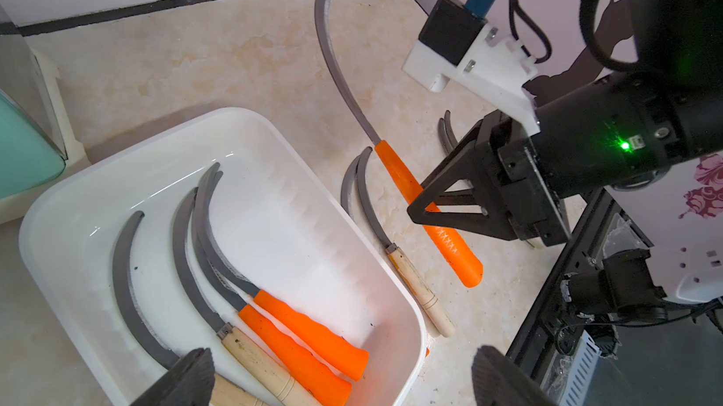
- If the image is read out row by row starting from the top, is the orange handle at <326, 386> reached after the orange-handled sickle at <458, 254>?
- yes
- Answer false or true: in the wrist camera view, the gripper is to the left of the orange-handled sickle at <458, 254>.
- true
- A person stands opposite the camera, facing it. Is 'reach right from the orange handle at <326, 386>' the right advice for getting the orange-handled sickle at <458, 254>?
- no
